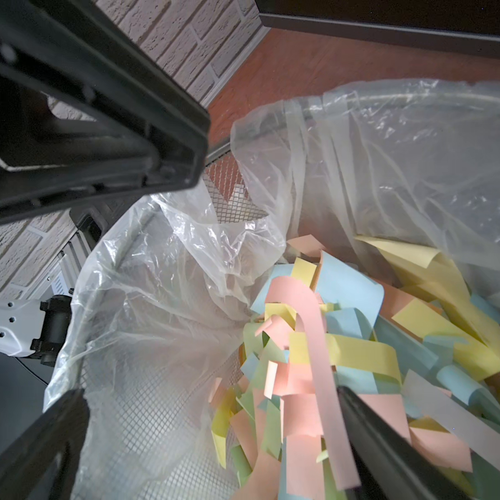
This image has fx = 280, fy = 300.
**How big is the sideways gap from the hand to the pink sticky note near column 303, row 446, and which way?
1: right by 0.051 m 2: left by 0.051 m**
1

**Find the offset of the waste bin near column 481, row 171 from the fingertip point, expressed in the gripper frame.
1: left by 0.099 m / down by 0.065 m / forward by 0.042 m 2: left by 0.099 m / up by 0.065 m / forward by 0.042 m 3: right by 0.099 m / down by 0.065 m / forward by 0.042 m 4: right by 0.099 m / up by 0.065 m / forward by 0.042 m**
4

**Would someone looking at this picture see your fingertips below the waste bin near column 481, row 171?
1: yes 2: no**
1

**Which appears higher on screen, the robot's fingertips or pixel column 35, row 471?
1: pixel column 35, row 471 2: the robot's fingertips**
2

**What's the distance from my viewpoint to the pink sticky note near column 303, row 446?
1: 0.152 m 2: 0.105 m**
1

